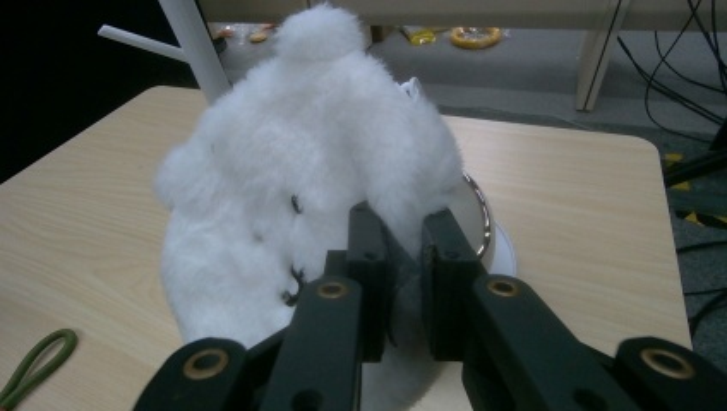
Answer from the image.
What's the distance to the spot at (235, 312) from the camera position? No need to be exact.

12 cm

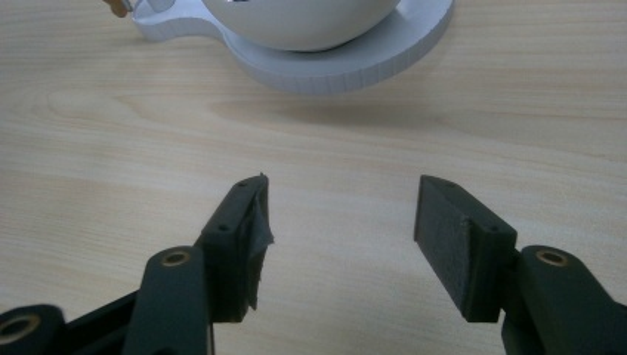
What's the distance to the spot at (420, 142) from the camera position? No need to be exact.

17 cm

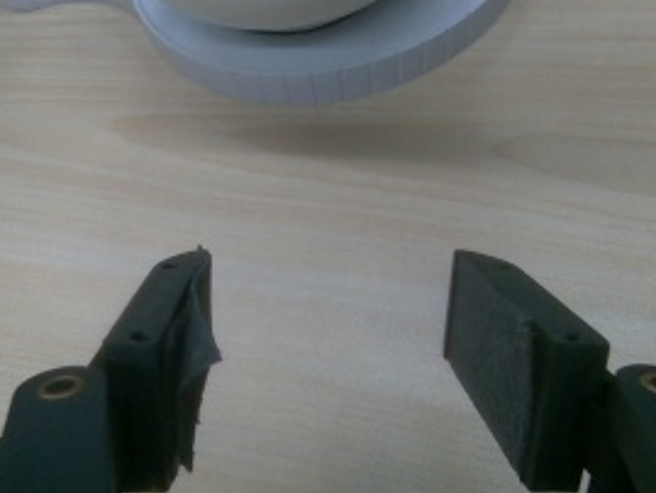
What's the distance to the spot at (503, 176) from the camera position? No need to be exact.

18 cm

